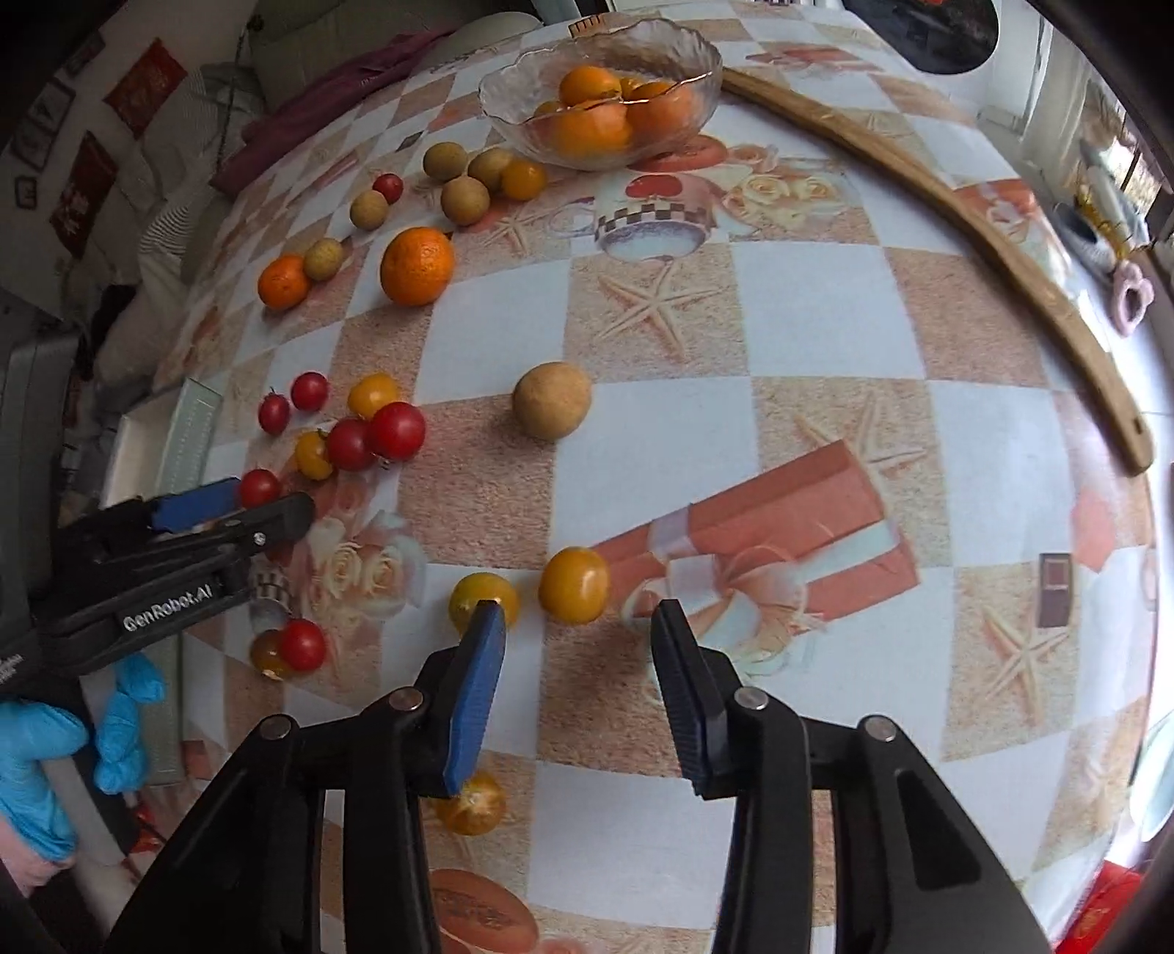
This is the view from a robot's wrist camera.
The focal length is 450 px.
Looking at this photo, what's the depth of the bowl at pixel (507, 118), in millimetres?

The bowl at pixel (507, 118) sits about 148 mm away.

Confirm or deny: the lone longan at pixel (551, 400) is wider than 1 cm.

Yes.

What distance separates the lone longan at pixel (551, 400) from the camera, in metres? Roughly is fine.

Roughly 0.13 m from the viewpoint.

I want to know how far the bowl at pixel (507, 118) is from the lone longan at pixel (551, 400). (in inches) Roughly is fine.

Approximately 6 in.

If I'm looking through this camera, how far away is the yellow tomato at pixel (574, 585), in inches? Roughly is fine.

The camera is 5 in from the yellow tomato at pixel (574, 585).

